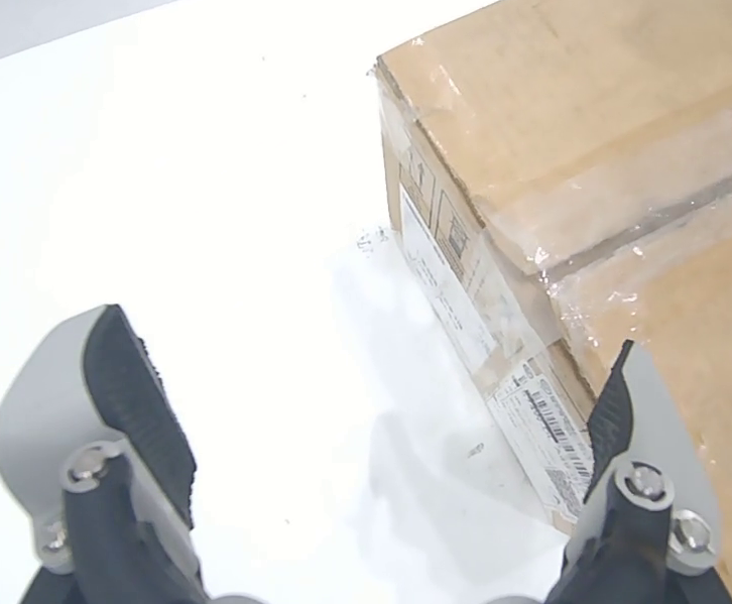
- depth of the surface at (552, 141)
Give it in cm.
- approximately 18.5 centimeters
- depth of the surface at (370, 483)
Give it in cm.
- approximately 31.3 centimeters
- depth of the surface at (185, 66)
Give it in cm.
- approximately 41.7 centimeters
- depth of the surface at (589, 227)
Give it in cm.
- approximately 17.3 centimeters
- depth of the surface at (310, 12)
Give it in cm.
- approximately 42.4 centimeters
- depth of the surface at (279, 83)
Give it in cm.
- approximately 40.6 centimeters
